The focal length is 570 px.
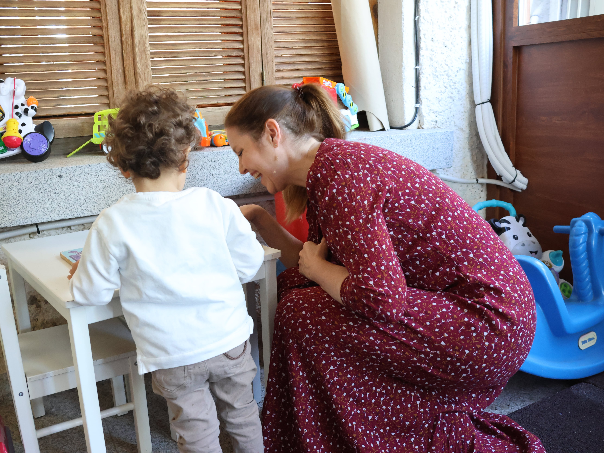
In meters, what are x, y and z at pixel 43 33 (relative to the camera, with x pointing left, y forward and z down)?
(0.81, 1.78, -0.61)

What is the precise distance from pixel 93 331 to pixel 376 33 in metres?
1.61

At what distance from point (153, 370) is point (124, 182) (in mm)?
734

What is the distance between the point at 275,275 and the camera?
138 cm

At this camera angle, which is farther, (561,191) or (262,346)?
(561,191)

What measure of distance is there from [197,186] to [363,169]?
77 centimetres

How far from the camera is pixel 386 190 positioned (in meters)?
1.17

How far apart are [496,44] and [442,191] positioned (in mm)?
1341

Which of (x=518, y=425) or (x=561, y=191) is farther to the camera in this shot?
(x=561, y=191)

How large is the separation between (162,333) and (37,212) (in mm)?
702

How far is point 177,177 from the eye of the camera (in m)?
1.14

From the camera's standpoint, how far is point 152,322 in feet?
3.55

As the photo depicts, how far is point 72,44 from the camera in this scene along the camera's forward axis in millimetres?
1825

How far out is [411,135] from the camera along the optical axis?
2134 mm

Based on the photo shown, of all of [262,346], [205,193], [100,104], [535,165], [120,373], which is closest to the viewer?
[205,193]

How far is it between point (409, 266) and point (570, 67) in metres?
1.29

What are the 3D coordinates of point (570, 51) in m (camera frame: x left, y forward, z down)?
(-0.97, 2.08, -0.63)

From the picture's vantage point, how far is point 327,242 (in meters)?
1.23

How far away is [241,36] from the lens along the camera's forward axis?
2101mm

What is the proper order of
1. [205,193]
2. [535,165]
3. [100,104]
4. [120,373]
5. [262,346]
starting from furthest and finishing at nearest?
[535,165]
[100,104]
[262,346]
[120,373]
[205,193]

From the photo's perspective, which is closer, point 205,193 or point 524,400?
point 205,193

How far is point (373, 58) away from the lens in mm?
2196

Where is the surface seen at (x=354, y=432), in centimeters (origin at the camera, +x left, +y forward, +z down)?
(-12, 127, 46)
